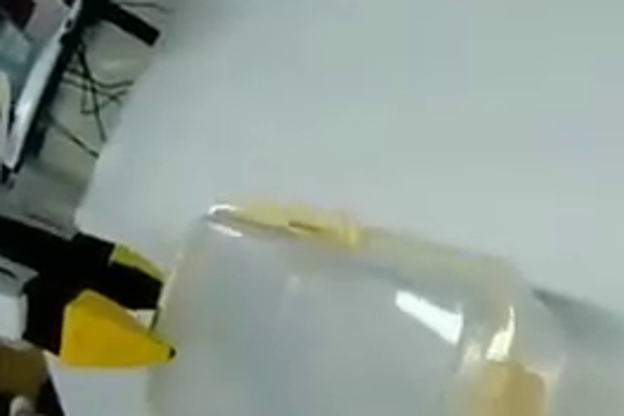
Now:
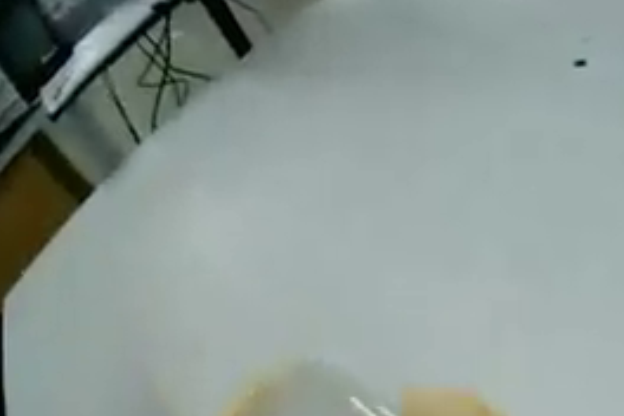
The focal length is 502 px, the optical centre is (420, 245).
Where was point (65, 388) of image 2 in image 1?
[103, 376]
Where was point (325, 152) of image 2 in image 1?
[232, 80]
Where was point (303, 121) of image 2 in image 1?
[212, 67]
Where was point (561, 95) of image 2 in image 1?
out of view
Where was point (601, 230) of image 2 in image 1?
[446, 27]
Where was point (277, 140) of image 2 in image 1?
[197, 92]
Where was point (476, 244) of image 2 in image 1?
[352, 86]
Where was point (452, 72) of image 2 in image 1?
out of view
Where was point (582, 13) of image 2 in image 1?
out of view
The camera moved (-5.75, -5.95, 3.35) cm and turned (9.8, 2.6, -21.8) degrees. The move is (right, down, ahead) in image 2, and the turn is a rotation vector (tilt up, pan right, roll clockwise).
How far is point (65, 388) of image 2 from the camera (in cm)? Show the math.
In image 1: (103, 376)
Lens distortion: too large to triangulate
Estimated depth ≈ 34.4 cm
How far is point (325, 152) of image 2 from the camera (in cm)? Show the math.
In image 1: (232, 80)
Lens distortion: too large to triangulate
Estimated depth ≈ 40.2 cm
